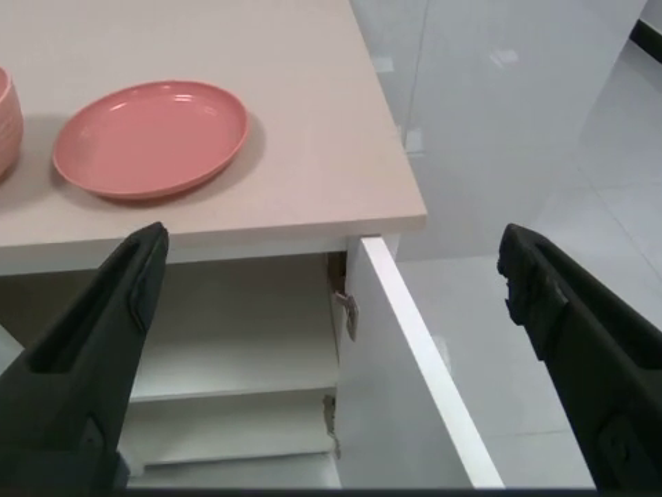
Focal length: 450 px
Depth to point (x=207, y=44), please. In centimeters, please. 48.7 centimetres
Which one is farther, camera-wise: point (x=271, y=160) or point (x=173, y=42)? Point (x=173, y=42)
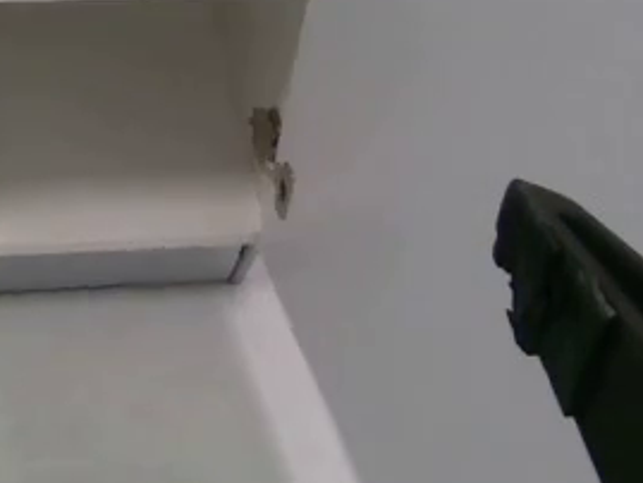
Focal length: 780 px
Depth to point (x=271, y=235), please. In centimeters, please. 71.1 centimetres
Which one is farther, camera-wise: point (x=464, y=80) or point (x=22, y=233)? Point (x=22, y=233)
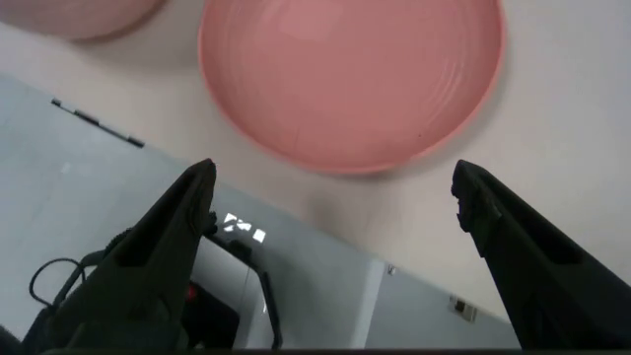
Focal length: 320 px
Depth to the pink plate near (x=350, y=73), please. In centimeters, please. 19.4 centimetres
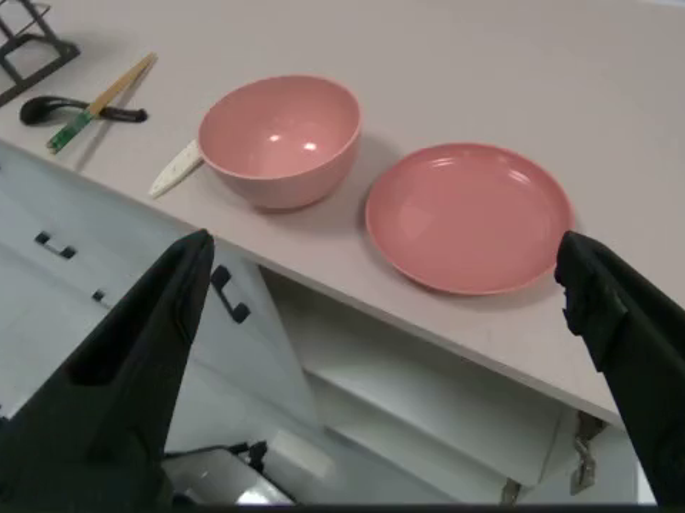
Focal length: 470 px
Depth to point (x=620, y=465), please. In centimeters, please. 33.0 centimetres
